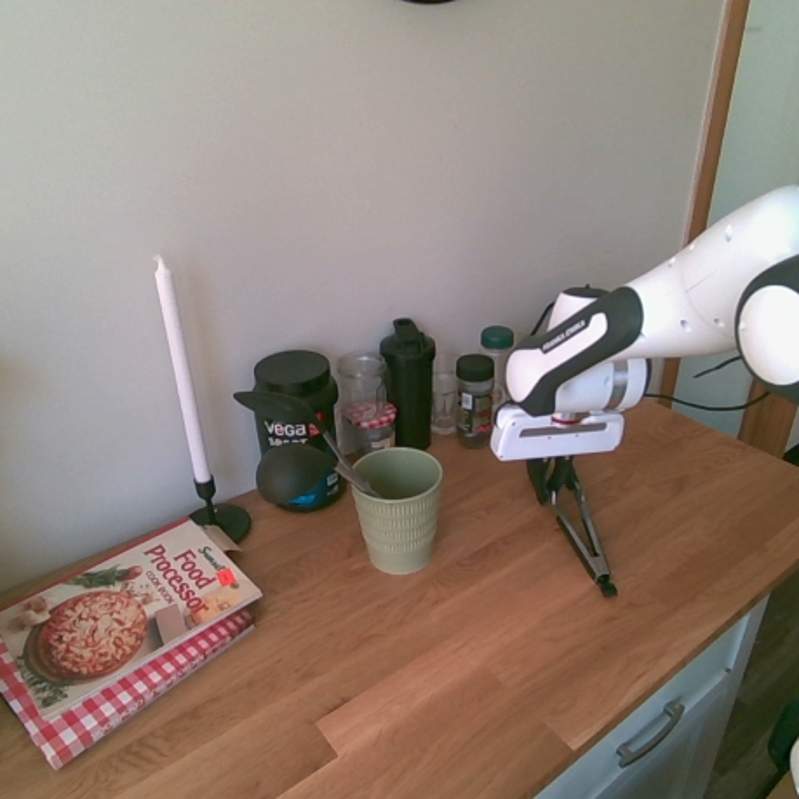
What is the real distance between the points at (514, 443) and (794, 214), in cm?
52.2
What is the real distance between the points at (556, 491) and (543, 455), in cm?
8.5
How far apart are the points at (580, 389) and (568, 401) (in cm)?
2.0
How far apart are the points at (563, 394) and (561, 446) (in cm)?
21.7
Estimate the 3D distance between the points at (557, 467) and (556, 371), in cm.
32.3
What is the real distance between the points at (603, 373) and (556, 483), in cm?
28.7
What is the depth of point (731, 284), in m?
0.57
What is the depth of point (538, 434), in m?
0.99
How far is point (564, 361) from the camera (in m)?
0.75
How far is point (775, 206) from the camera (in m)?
0.53
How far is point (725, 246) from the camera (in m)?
0.57
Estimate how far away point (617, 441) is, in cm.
103.0
